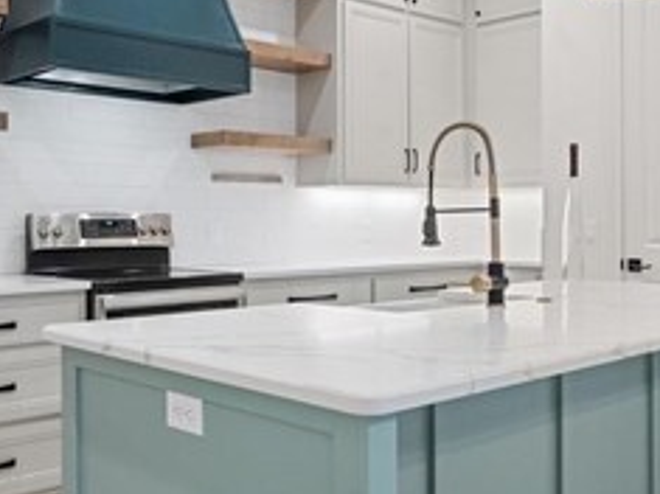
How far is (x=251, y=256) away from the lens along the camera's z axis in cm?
485

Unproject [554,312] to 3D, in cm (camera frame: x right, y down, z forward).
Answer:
(58, 17, 238)

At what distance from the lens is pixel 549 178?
4.94 meters

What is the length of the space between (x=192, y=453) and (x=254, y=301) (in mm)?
2335

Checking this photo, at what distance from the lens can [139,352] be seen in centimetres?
169

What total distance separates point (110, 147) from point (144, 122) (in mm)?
234

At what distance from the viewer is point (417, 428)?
186cm

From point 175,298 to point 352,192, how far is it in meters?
2.05

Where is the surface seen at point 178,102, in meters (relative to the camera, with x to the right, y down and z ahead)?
(-0.76, -0.72, 4.40)

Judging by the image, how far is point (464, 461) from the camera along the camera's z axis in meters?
1.98

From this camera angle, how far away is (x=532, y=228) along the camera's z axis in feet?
19.3

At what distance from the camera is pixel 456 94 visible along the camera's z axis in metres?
5.62

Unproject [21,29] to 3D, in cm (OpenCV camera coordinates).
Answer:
(-125, -88, 355)

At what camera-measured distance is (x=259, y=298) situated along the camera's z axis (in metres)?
4.00

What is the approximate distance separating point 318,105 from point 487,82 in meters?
1.25

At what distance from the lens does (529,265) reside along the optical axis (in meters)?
5.68
